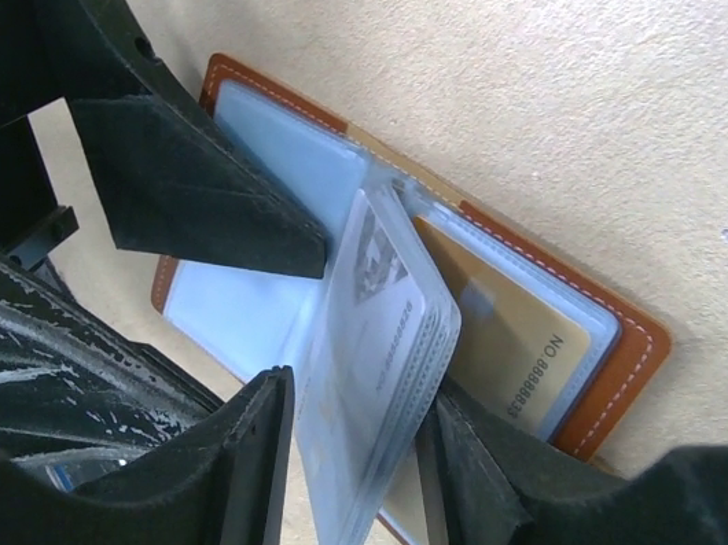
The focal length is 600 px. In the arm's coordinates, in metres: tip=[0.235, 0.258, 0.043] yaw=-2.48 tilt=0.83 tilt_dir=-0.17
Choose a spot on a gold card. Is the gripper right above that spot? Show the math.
Gold card: pixel (510, 334)
Where the gripper would land: (353, 358)
Offset right in the picture: about 0.031 m
Offset up in the picture: about 0.007 m
Picture right, in the arm's axes = (cos(yaw), sin(yaw)) = (cos(-2.48), sin(-2.48)) = (-0.789, -0.614)
Picture up, in the arm's axes = (-sin(yaw), cos(yaw)) = (0.614, -0.789)
Move = offset right * picture right + offset up * picture up = 0.031 * (-0.789, -0.614) + 0.007 * (0.614, -0.789) = (-0.020, -0.025) m
New position = tip + move = (0.235, 0.258) + (-0.020, -0.025) = (0.215, 0.233) m
Length of the move = sqrt((-0.020)^2 + (-0.025)^2) = 0.032 m
Lined up (within 0.02 m)? 0.032 >= 0.02, so no
